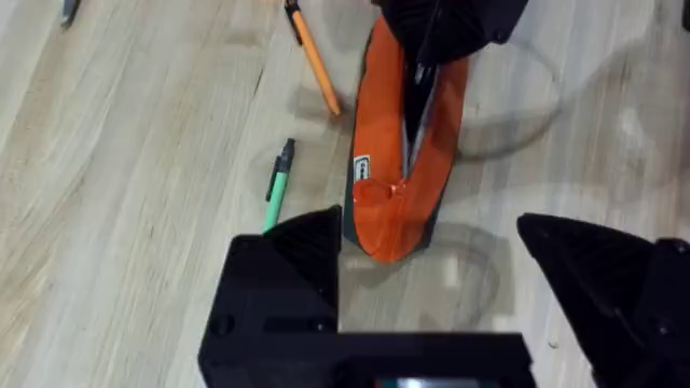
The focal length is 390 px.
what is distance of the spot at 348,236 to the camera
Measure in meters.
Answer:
approximately 0.348 meters
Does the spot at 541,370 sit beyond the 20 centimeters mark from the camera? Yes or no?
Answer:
yes
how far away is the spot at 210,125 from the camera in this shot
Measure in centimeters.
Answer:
approximately 37.9 centimeters
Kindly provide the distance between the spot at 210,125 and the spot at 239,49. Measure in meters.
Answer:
approximately 0.084 meters
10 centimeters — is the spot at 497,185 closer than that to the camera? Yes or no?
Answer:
no
